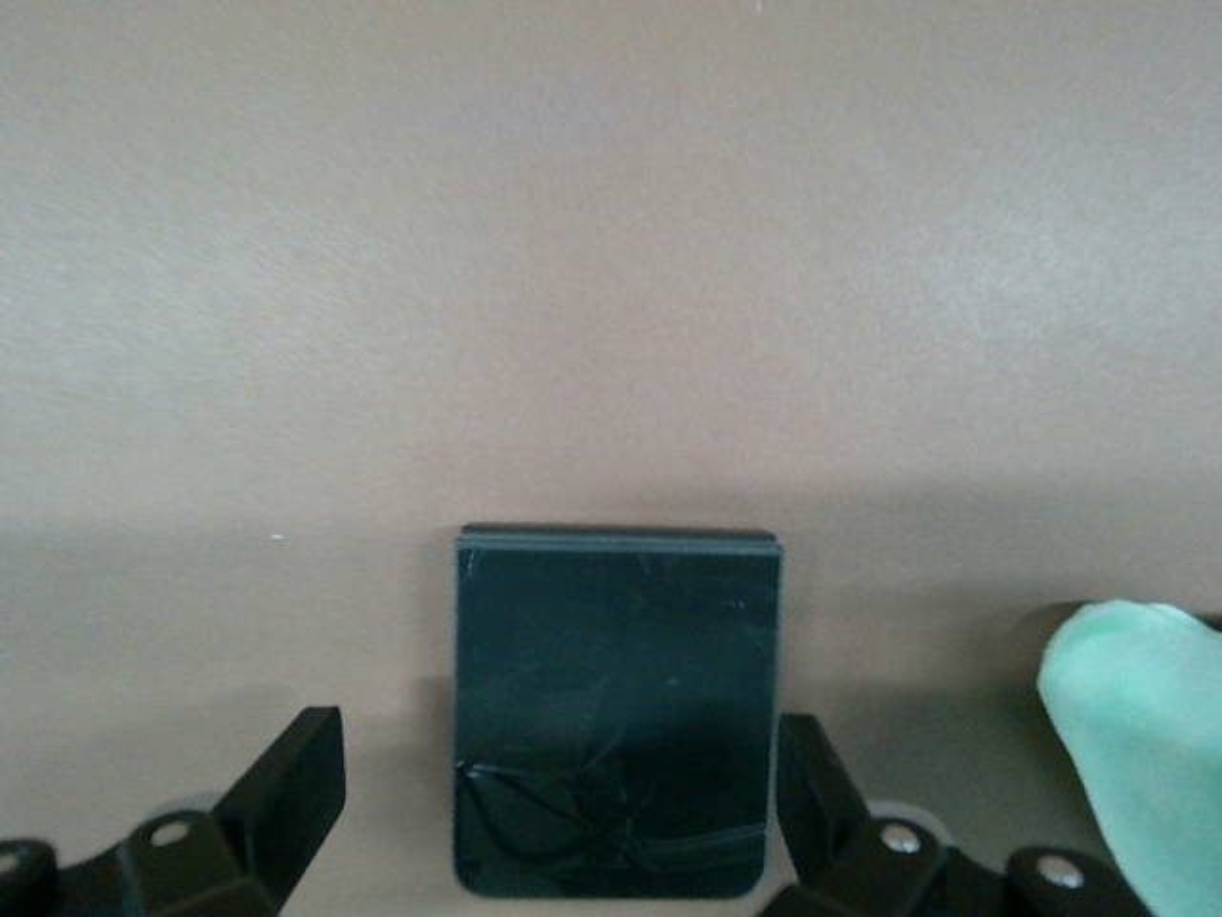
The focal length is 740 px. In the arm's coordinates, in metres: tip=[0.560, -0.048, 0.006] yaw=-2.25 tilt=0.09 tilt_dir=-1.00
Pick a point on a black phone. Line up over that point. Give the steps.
Black phone: pixel (615, 709)
Spot straight below the gripper: (567, 730)
Error right in the picture ≈ 0.011 m
Error up in the picture ≈ 0.006 m
Picture right, in the arm's axes = (cos(yaw), sin(yaw)) = (cos(-2.25), sin(-2.25)) = (-0.628, -0.778)
Picture up, in the arm's axes = (-sin(yaw), cos(yaw)) = (0.778, -0.628)
Move = error right × picture right + error up × picture up = 0.011 × (-0.628, -0.778) + 0.006 × (0.778, -0.628) = (-0.002, -0.012) m
New position = tip + move = (0.560, -0.048) + (-0.002, -0.012) = (0.558, -0.060) m
Length of the move = √((-0.002)² + (-0.012)²) = 0.012 m
Lined up before moving (within 0.02 m)? 0.012 < 0.02, so yes
